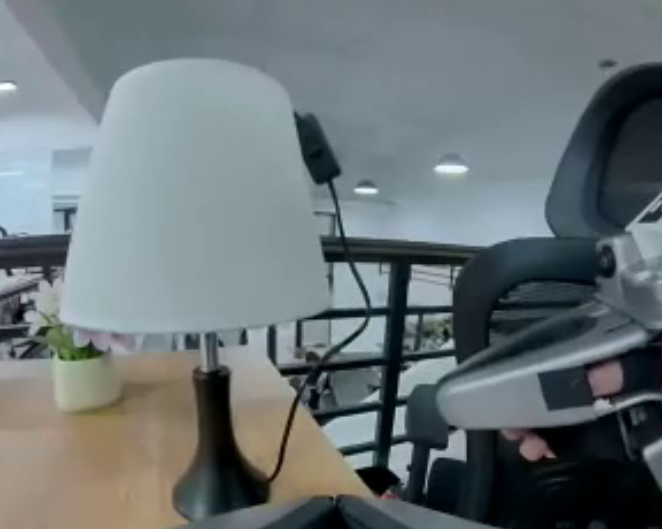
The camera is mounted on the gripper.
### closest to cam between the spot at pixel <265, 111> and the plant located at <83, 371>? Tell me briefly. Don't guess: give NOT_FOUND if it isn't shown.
The spot at pixel <265, 111>, I think.

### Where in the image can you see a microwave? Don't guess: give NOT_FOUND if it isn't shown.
NOT_FOUND

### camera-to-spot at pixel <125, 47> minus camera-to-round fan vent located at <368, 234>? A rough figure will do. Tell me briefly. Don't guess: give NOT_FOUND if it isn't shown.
NOT_FOUND

